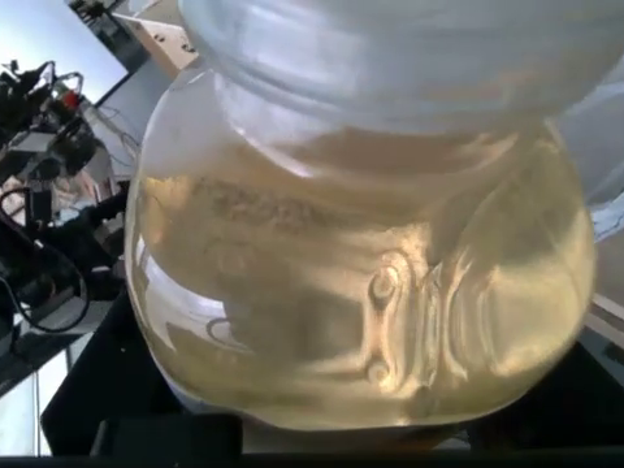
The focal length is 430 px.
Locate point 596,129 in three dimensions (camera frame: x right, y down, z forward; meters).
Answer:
(0.395, -0.147, 0.627)

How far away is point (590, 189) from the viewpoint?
582mm

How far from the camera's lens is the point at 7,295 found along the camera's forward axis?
523 mm

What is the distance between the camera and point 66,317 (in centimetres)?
55.3

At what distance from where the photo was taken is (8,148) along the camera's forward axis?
4.589 ft

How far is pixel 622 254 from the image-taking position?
1.721 ft

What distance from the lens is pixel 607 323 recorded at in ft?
1.611

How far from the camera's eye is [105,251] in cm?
57.7

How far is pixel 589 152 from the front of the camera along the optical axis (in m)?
0.620

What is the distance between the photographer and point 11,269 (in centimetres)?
51.2

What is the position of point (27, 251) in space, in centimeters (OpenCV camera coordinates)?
(-38.1, 2.4, 52.4)

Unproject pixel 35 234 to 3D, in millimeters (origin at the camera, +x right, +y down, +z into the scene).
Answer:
(-378, 1, 537)
